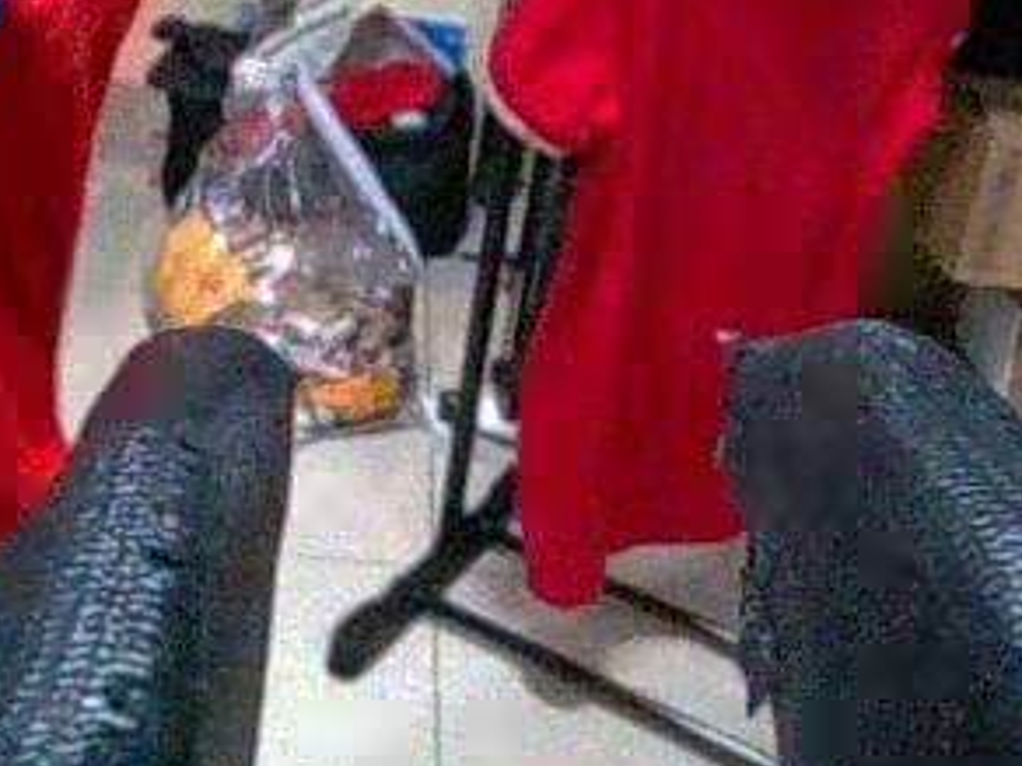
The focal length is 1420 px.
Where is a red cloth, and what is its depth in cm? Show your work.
Pixel: (715, 61)
Endpoints: (495, 94), (862, 250)
Size in pixels = √((862 − 495)² + (250 − 94)²) = 399 px
Actual size ≈ 32.0 cm
Distance = focal length × actual size ÷ size in pixels = 1420 × 32.0 ÷ 399 = 113.9 cm
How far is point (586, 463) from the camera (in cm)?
112.5
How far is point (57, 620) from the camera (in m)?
0.065
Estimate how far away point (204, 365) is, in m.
0.091
